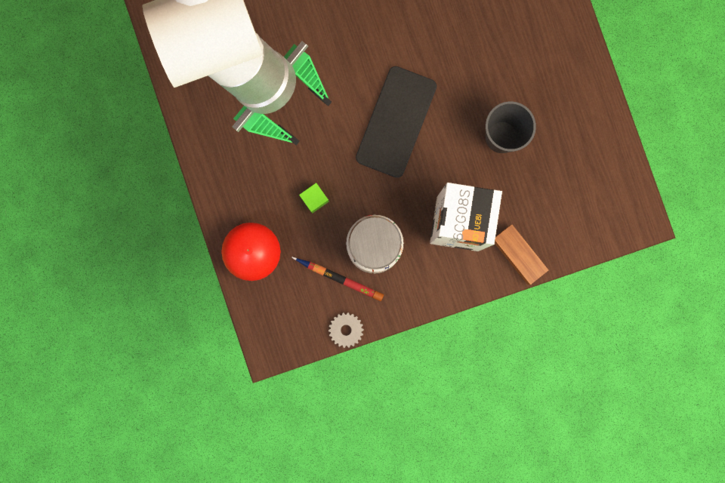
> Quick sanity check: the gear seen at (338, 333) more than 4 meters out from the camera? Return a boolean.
False
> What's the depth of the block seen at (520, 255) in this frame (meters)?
1.62 meters.
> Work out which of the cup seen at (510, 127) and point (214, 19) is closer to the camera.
Point (214, 19).
